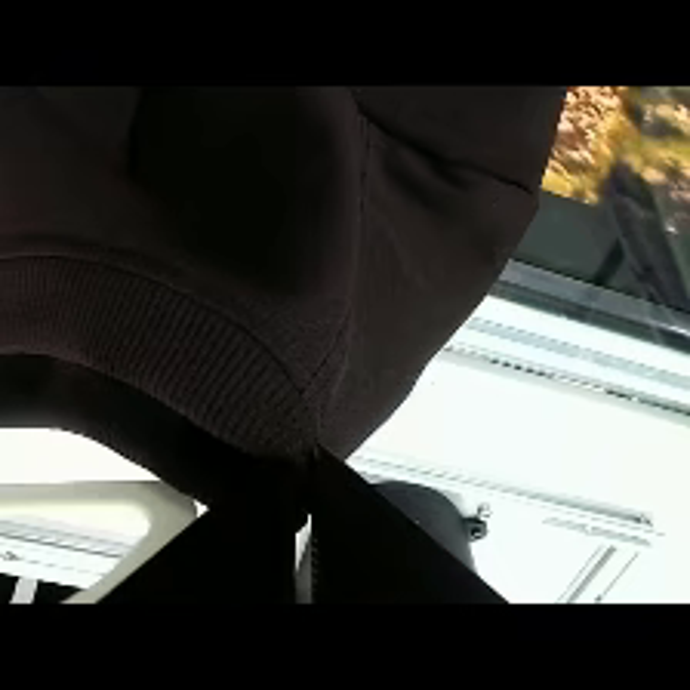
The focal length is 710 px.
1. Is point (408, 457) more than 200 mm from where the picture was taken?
yep
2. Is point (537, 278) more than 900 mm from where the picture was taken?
nope
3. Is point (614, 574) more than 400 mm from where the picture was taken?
yep
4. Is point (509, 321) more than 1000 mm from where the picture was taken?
nope
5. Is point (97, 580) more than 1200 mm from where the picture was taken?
nope
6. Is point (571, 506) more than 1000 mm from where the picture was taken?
nope
